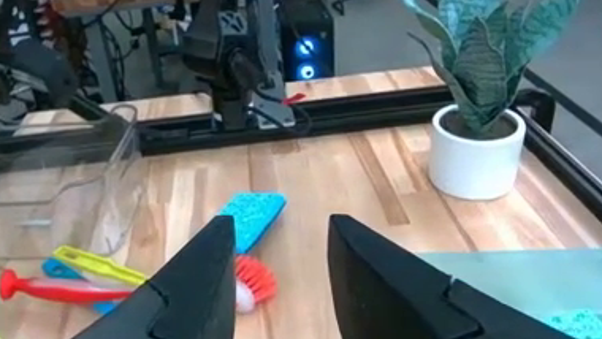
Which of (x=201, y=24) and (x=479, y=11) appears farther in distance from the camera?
(x=201, y=24)

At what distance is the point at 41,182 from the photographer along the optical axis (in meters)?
0.661

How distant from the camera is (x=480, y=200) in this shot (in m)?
0.600

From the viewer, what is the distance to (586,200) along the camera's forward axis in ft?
1.919

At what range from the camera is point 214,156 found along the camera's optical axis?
0.703 metres

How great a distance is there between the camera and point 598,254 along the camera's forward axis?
0.434 meters

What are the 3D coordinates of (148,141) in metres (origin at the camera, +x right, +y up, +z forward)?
(-0.218, 0.040, 0.713)

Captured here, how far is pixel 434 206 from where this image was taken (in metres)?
0.593

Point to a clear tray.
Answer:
(62, 190)

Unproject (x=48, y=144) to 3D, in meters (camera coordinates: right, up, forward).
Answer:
(-0.359, 0.035, 0.695)

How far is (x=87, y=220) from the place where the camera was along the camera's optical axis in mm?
526

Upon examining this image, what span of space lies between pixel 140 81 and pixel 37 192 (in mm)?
1963

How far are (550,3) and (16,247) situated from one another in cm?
60.7

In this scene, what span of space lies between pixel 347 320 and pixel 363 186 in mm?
543

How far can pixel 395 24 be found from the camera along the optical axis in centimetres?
354.6

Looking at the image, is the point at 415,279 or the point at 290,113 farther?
the point at 290,113

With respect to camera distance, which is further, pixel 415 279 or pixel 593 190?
pixel 593 190
